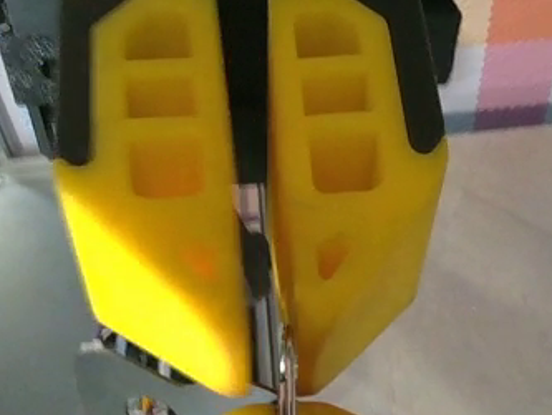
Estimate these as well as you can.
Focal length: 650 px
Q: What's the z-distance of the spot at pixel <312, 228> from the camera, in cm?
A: 8.9 centimeters.
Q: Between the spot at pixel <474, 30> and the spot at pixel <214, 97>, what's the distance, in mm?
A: 668 millimeters.
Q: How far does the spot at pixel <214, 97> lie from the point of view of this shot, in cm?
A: 9.8 centimeters.
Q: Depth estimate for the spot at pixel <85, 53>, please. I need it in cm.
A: 10.1 centimeters.
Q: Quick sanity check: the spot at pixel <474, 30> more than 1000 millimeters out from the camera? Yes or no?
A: No.
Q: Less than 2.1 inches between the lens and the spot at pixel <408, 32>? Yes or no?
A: No.
